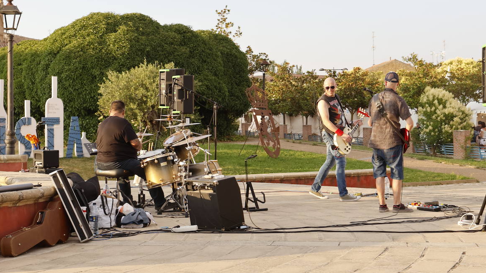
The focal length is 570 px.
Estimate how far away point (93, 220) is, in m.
6.508
